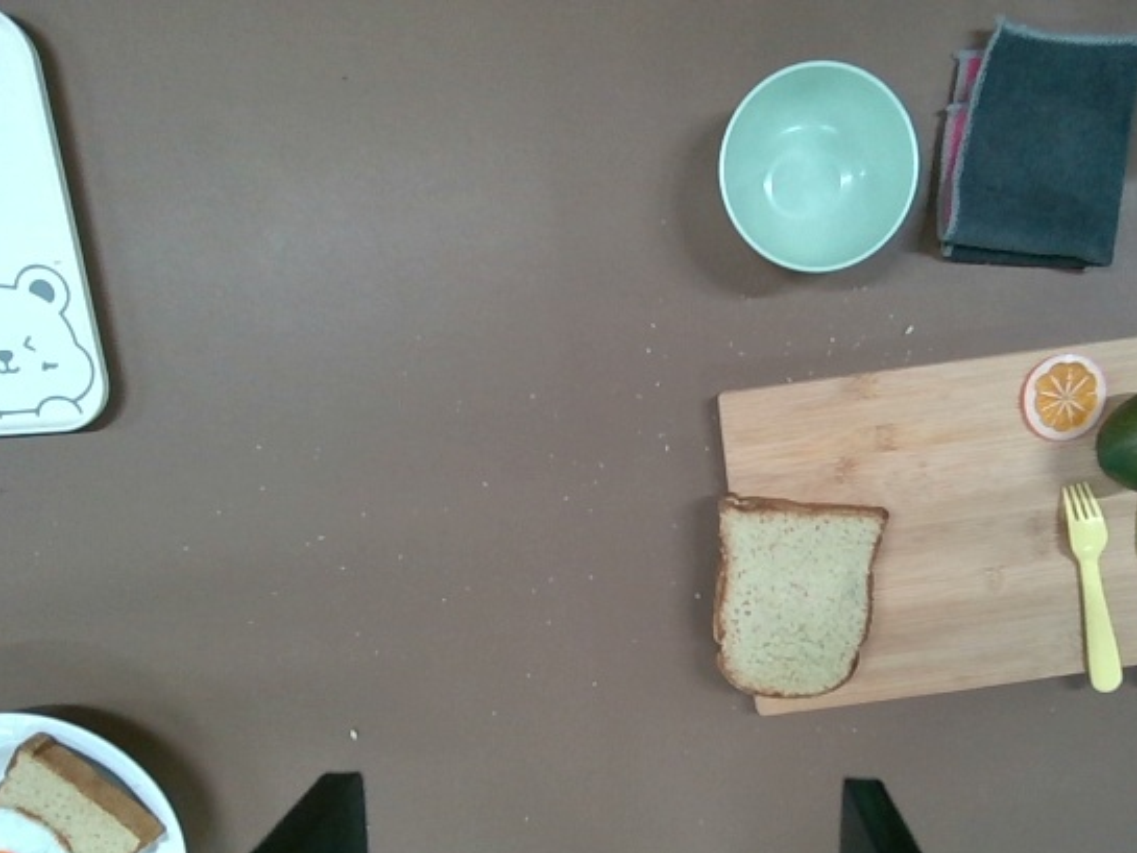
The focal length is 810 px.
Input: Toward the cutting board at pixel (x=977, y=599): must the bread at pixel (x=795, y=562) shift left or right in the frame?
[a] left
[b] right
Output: b
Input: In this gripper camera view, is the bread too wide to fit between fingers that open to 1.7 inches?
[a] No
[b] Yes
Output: b
